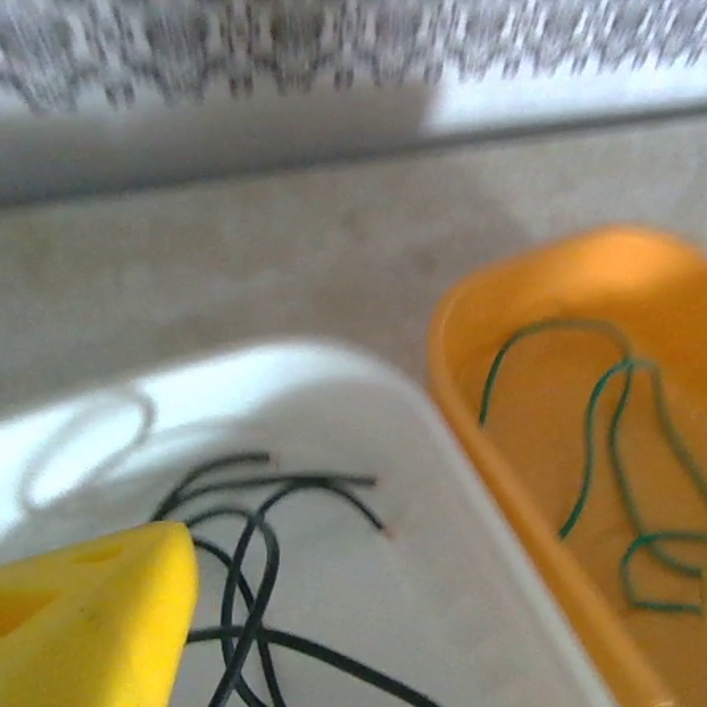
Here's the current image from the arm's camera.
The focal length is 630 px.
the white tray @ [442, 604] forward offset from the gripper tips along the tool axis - 0.09m.
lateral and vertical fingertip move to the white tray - Left 0.00m, down 0.11m.
